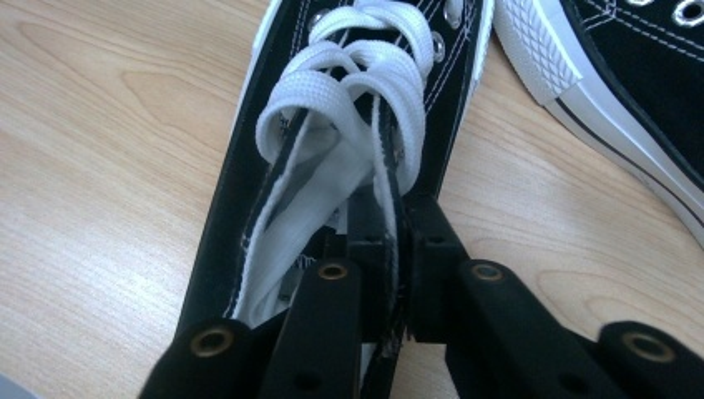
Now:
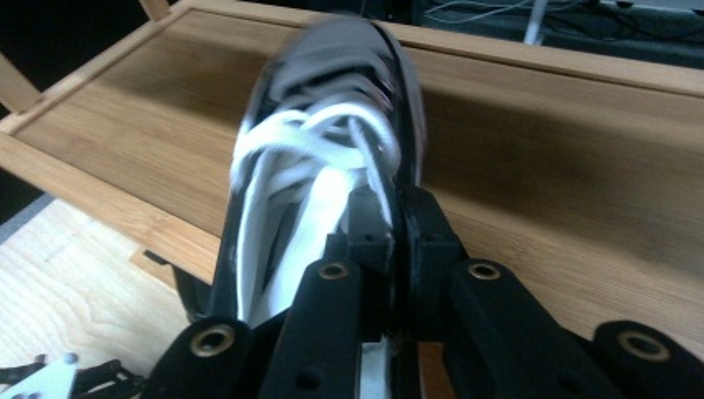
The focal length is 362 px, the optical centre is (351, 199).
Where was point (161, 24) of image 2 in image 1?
out of view
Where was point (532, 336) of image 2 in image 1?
on the gripper
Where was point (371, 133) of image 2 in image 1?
moved
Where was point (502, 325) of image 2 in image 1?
on the gripper
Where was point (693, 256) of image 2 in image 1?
out of view
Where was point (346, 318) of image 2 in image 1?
on the gripper
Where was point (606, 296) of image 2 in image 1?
out of view
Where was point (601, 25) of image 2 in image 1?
out of view
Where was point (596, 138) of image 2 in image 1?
out of view
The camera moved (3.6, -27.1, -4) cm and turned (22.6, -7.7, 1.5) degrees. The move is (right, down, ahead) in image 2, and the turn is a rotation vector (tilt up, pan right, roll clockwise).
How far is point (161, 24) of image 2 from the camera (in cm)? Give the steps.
In image 1: out of view, so can't triangulate
Depth by eye ≈ 32.5 cm
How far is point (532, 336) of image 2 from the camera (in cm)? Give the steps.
In image 1: it moves with the camera, so can't triangulate
Depth by eye ≈ 5.5 cm
